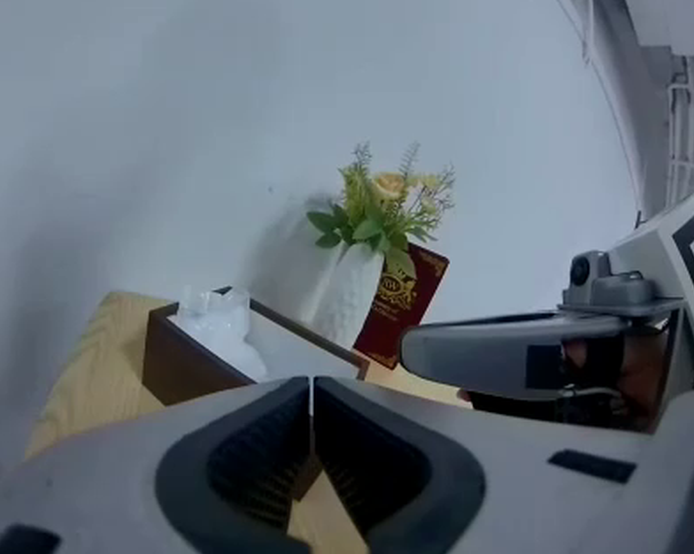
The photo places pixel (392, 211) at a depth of 32.9 cm.
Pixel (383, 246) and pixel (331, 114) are 26.6 cm apart.
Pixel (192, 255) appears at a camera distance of 38.1 cm.
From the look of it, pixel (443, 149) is 54.4 cm from the camera.
